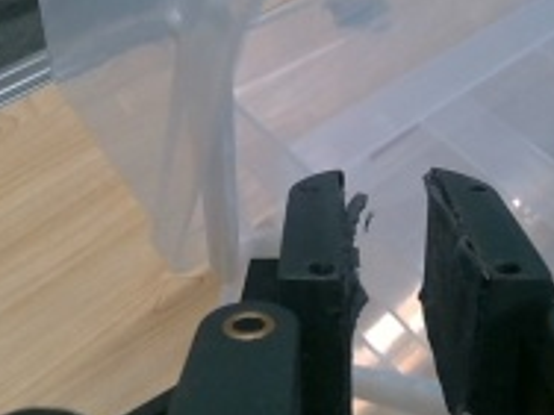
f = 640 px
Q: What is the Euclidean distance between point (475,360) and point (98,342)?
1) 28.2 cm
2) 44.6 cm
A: 1
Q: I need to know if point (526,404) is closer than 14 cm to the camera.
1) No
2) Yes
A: 2
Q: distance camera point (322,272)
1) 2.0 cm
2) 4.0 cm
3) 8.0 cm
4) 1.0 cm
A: 3
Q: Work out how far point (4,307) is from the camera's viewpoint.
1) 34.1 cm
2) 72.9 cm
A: 1
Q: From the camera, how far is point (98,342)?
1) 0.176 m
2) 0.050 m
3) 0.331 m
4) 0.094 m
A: 3
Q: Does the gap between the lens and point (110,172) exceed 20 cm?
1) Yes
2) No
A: 1
